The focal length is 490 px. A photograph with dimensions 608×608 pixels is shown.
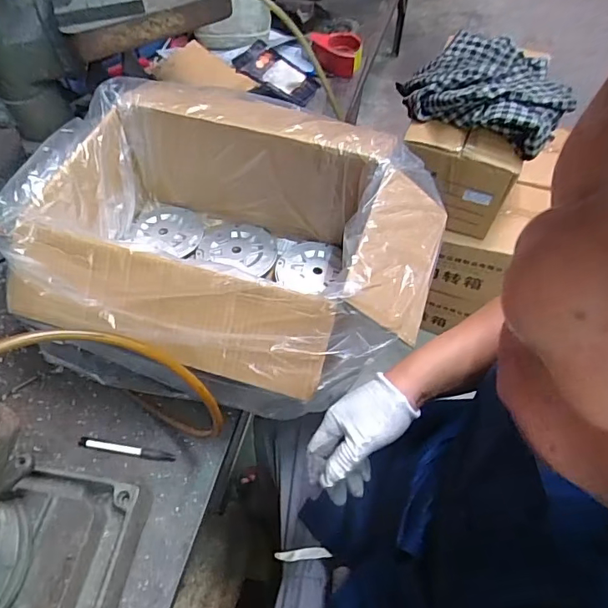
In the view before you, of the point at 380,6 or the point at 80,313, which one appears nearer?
the point at 80,313

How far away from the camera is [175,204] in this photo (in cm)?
90.1

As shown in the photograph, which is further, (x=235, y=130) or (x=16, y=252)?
(x=235, y=130)

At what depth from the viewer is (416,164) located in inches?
28.12

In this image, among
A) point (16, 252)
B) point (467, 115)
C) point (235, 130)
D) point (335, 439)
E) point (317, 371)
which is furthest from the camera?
point (467, 115)

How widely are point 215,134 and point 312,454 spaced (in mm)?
506

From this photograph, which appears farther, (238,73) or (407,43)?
(407,43)

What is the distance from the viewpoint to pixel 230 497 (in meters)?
1.188

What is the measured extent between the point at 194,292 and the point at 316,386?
0.587 feet

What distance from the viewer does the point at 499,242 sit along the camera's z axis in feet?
3.702

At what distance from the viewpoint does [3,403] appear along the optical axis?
0.722 m

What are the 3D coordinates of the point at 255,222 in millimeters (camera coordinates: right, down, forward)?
(-86, -145, 870)

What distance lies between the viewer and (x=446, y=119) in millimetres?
1030

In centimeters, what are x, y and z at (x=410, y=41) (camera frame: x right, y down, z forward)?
(45.8, -113.0, 211.8)

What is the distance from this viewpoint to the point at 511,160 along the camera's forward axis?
982mm

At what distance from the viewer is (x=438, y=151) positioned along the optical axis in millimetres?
1006

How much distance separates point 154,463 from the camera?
67.6 centimetres

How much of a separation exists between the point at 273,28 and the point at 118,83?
1.765 feet

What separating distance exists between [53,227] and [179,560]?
454mm

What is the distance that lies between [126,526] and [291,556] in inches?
8.17

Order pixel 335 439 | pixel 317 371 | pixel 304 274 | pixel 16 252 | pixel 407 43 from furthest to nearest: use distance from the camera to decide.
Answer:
pixel 407 43 → pixel 304 274 → pixel 16 252 → pixel 317 371 → pixel 335 439

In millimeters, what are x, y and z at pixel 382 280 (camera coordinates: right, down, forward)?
(94, -29, 591)

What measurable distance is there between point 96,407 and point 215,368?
0.819 ft
